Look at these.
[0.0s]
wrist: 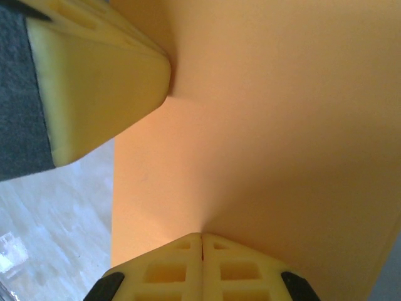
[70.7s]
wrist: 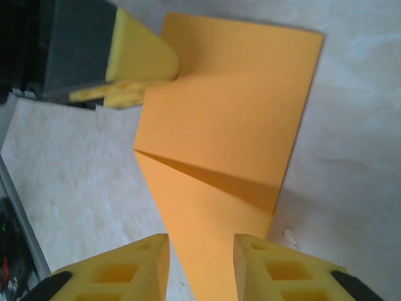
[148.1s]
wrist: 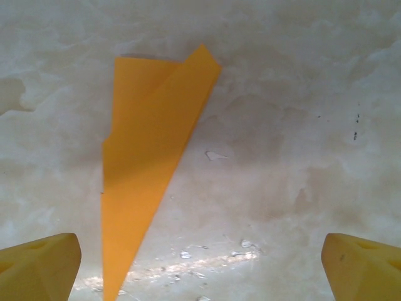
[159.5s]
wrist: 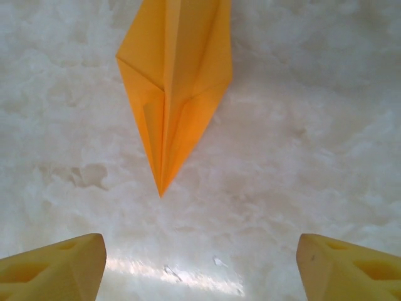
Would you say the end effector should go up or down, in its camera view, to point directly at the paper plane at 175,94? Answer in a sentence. Camera frame says up.
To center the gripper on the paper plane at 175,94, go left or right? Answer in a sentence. I'm going with left.
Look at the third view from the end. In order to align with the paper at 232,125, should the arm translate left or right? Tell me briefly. Right.
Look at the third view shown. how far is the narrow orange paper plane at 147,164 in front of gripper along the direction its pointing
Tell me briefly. 0.090 metres.
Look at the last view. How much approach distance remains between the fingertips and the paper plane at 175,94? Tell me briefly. 0.154 metres forward.
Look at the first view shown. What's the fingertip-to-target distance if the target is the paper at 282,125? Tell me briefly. About 0.055 metres.
